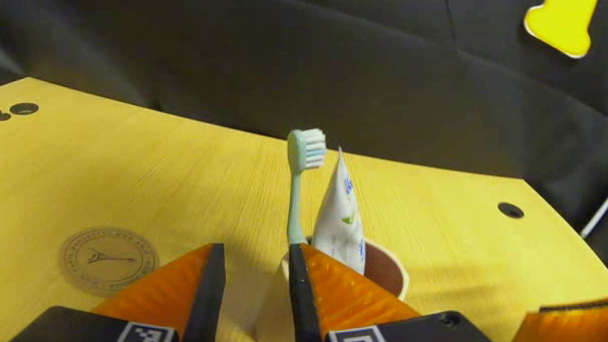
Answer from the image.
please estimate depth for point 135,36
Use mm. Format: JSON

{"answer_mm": 402}

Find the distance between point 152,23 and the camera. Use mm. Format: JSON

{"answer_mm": 386}

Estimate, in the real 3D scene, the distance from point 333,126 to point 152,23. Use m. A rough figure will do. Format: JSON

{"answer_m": 0.34}

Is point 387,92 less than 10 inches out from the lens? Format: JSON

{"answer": false}

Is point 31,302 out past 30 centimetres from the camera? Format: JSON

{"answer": false}

